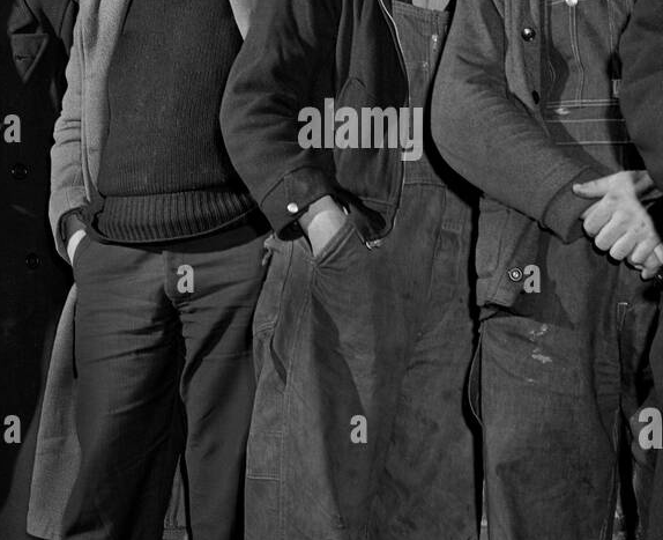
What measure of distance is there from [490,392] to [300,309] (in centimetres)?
61

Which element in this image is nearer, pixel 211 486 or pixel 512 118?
pixel 512 118

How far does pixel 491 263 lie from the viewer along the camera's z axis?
10.4 ft

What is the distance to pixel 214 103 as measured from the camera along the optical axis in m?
4.16

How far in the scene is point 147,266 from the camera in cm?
413

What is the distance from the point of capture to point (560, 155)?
10.1 feet

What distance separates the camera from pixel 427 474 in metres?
3.63

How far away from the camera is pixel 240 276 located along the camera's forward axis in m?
4.05

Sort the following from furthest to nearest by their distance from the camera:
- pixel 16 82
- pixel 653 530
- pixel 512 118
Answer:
pixel 16 82
pixel 512 118
pixel 653 530

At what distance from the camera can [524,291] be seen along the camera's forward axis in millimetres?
3122

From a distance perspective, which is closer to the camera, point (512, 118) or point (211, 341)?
point (512, 118)

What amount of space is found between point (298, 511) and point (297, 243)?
0.58 metres

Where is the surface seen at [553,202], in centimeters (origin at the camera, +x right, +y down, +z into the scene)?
(41, -12, 302)

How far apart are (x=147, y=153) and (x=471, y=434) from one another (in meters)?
1.15

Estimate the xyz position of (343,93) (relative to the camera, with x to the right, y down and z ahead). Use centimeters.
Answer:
(3, -40, 372)

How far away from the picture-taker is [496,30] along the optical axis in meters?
3.29

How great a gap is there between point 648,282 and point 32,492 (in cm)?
212

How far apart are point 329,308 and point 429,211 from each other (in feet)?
1.01

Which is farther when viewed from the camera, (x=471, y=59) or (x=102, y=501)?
(x=102, y=501)

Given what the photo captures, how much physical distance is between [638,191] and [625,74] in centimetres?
25

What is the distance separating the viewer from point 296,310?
143 inches

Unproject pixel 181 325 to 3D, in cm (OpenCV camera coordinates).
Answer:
(-37, 14, 413)

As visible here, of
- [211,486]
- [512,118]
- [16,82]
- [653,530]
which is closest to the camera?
[653,530]
